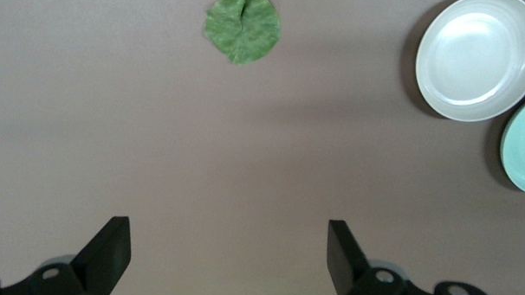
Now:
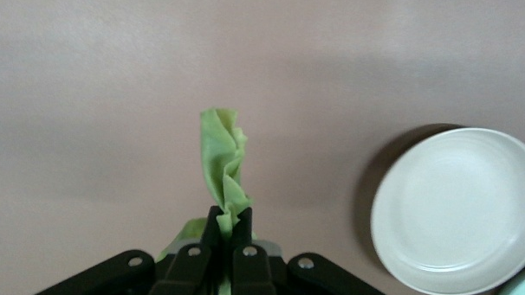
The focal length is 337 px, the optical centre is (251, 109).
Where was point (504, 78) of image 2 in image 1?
out of view
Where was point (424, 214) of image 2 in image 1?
[452, 64]
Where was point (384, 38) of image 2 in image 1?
out of view
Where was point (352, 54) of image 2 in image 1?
out of view
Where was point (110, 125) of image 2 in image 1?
[226, 17]
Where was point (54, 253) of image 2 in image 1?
[191, 116]
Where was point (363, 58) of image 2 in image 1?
out of view
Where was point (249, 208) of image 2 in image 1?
on the gripper
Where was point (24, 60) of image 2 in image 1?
out of view
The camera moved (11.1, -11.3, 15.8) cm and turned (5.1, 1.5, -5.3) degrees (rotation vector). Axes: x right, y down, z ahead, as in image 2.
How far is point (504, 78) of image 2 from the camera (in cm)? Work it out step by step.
Same point in image 1: out of view, so can't triangulate
Depth ≈ 36.5 cm
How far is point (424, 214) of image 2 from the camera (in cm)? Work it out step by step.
Same point in image 1: (452, 64)
Lens distortion: small
With the camera's turn undone = (452, 64) rotated by (-5.1, -1.5, 5.3) degrees = (441, 113)
Shift in y = 113 − 214 = -101 px
Pixels from centre = 113 − 109 = 4 px
Depth = (focal length × move down − pixels from centre × move ahead) ÷ shift = (337 × (-11.3) − 4 × 15.8) ÷ (-101) = (-3808.1 − 63.2) ÷ (-101) = -3871.3 ÷ (-101) = 38.3 cm
